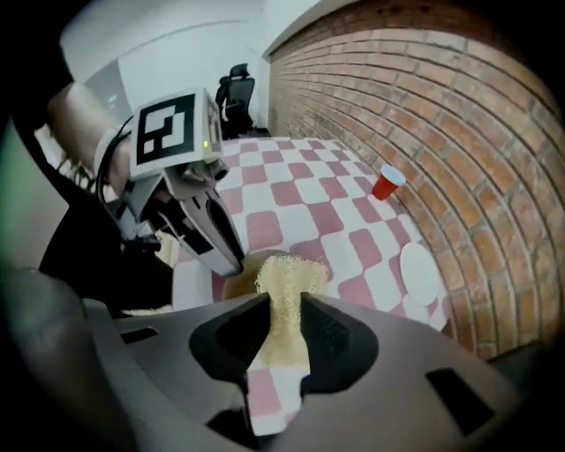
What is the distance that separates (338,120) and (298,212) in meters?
0.62

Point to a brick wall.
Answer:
(459, 132)

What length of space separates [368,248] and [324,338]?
0.832ft

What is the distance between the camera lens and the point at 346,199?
0.33 metres

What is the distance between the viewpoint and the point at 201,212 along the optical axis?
11.5 cm

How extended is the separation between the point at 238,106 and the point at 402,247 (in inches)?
74.75

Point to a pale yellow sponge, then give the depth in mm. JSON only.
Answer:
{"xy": [282, 282], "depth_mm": 122}

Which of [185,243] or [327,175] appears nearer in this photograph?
[185,243]

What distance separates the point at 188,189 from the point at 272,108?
8.089ft

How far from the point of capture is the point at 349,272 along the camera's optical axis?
230 millimetres

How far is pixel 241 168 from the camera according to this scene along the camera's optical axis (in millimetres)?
370

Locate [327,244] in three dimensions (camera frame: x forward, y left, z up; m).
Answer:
(0.257, -0.086, -0.033)

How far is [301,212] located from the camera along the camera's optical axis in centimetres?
29.5

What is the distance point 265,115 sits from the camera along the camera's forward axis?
2097mm

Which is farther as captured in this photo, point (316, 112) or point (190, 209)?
point (316, 112)

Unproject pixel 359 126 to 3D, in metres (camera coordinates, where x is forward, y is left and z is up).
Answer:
(0.436, -0.317, 0.423)

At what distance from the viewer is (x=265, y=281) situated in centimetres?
12.4

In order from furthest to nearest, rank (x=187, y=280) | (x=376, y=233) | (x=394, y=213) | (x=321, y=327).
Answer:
(x=394, y=213) > (x=376, y=233) > (x=187, y=280) > (x=321, y=327)

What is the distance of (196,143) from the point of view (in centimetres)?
7.3
